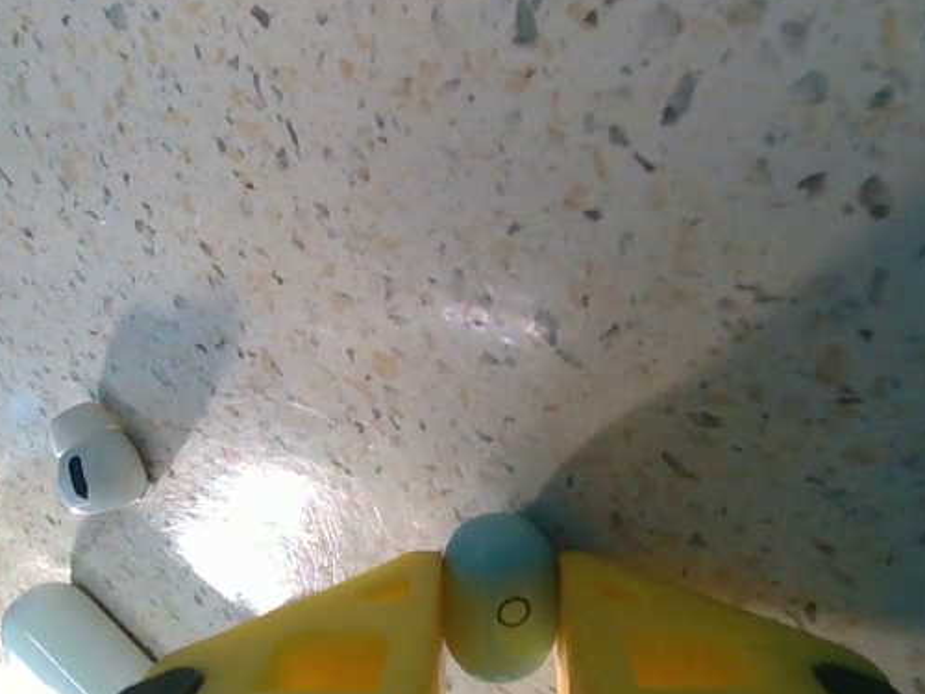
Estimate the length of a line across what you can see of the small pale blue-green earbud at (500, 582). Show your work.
True size: about 2.0 cm
Edge pixels: (500, 513), (500, 681)
Apparent size = 681 - 513 = 168 px
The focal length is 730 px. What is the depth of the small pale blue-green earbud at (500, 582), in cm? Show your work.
Depth = focal length * true size / apparent size = 730 * 2.0 / 168 = 8.7 cm
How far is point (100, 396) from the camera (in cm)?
14.8
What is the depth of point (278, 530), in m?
0.13
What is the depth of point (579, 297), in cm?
7.7
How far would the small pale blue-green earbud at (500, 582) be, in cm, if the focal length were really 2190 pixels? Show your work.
Depth = focal length * true size / apparent size = 2190 * 2.0 / 168 = 26.1 cm
